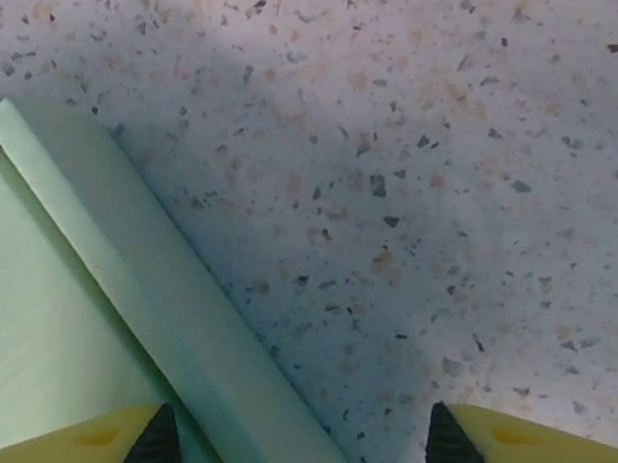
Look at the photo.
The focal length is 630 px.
What is the distance between the camera and the point at [125, 154]?
[1] 25 centimetres
[2] 49 centimetres
[3] 13 centimetres
[4] 7 centimetres
Answer: 3
In this picture, how far from the camera is the point at [250, 311]?
[1] 13 centimetres
[2] 27 centimetres
[3] 7 centimetres
Answer: 1
For this image, determine the depth of the point at [4, 138].
[1] 6 centimetres
[2] 9 centimetres
[3] 14 centimetres
Answer: 2
What's the z-distance of the point at [356, 434] from the camera?
[1] 13 centimetres
[2] 7 centimetres
[3] 2 centimetres
[4] 4 centimetres
Answer: 1
